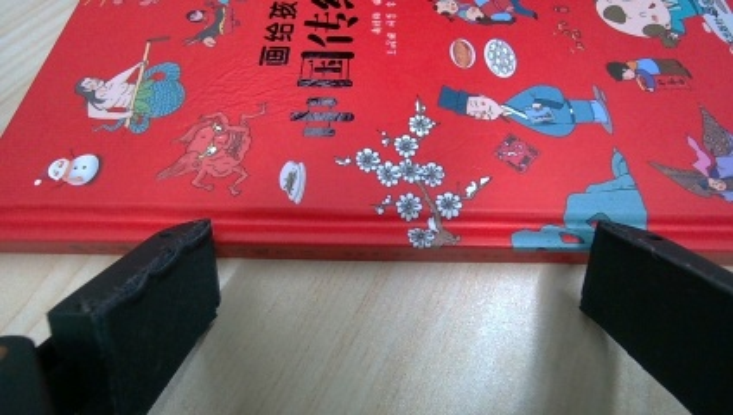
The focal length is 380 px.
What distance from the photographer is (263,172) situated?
0.09 meters

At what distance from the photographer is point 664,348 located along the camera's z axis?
6.6 centimetres

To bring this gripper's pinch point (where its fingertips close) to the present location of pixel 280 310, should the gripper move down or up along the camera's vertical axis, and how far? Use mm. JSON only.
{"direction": "down", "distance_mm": 19}

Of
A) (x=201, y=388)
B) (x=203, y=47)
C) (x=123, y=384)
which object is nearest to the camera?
(x=123, y=384)

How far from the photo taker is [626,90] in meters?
0.10

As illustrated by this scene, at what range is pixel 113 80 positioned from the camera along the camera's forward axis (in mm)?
106

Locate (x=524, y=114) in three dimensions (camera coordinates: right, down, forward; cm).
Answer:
(4.3, -2.5, 10.1)

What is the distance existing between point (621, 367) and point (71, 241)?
0.439ft

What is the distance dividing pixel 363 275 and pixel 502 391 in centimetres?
4.2

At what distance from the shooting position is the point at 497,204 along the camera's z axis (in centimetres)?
8.9

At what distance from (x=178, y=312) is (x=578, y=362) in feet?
0.29

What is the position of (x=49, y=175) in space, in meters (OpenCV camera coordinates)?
(-0.079, -0.008, 0.093)

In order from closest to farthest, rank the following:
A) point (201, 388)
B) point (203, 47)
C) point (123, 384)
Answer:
point (123, 384) < point (201, 388) < point (203, 47)

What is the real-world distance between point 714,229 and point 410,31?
0.10 metres

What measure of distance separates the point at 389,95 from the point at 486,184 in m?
0.04

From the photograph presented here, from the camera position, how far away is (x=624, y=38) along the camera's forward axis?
4.51 inches

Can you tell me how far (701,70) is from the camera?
10.7 cm

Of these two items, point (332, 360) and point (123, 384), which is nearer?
point (123, 384)

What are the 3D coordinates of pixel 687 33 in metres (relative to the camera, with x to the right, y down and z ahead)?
(0.099, -0.054, 0.115)

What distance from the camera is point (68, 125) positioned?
9.9cm

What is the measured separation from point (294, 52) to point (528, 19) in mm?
75

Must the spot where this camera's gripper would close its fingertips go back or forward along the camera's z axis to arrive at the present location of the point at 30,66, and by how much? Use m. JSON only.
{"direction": "forward", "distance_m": 0.020}

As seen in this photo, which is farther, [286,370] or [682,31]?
[682,31]

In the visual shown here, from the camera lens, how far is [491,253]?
88 millimetres

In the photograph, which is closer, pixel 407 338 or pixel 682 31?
pixel 407 338

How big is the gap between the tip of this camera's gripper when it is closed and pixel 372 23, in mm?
67

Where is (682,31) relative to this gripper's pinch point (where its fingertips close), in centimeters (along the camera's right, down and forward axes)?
(8.8, -6.2, 0.2)
